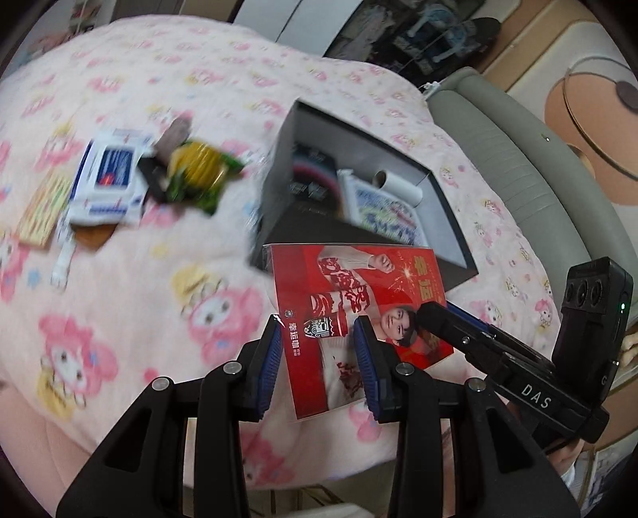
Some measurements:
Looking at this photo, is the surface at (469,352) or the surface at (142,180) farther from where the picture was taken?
The more distant is the surface at (142,180).
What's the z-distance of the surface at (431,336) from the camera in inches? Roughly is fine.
Roughly 6 inches.
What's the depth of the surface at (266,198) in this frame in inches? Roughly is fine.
Looks like 11 inches.
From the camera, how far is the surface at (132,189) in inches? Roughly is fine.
Approximately 8 inches.
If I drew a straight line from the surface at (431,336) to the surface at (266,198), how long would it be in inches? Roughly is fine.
About 9 inches apart.
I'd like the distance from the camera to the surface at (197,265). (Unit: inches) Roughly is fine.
The depth is 9 inches.
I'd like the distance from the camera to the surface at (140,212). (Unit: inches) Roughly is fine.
Somewhere near 8 inches.
